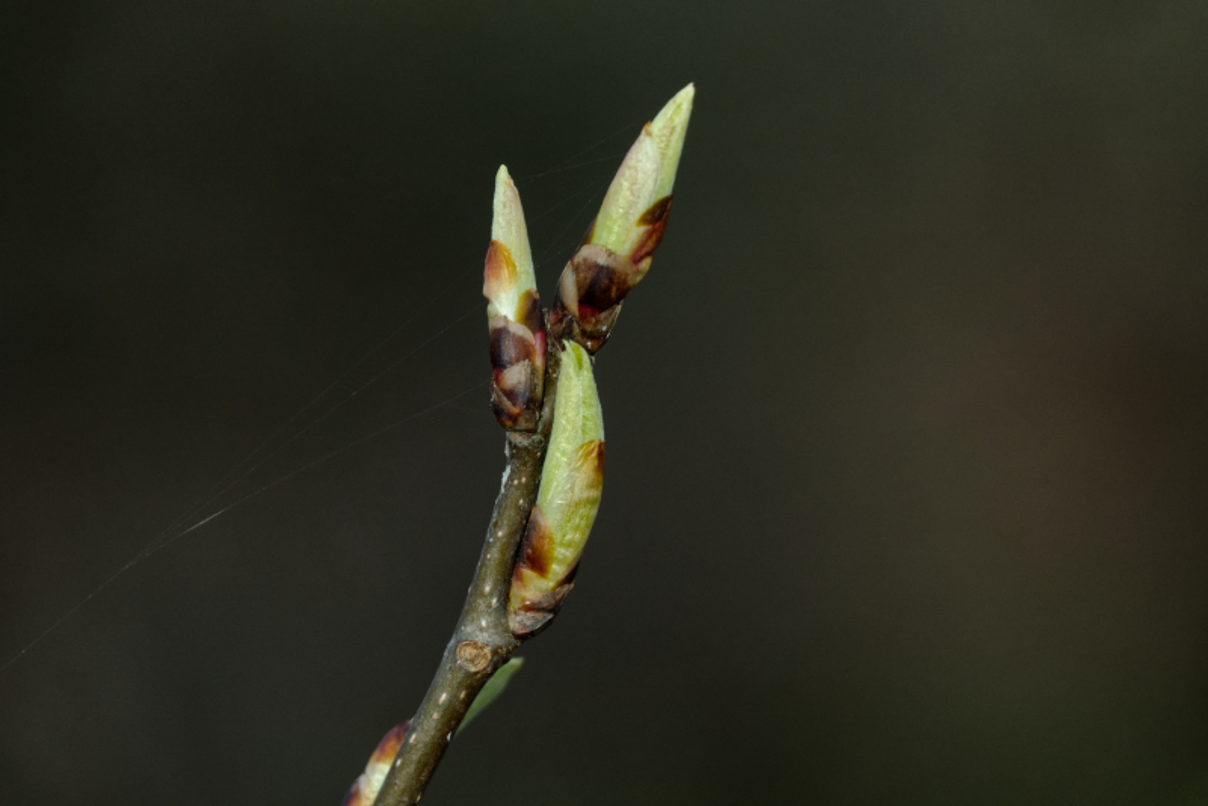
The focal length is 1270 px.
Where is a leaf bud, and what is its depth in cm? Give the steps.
Pixel: (622, 230)
Edges: (571, 338), (692, 85)
Apparent size = √((692 - 571)² + (338 - 85)²) = 280 px
Real size ≈ 1.3 cm
Depth = focal length · real size / apparent size = 1270 · 1.3 / 280 = 5.9 cm
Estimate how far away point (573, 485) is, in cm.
6.0
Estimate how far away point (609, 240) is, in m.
0.060
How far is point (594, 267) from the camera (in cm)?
6.0
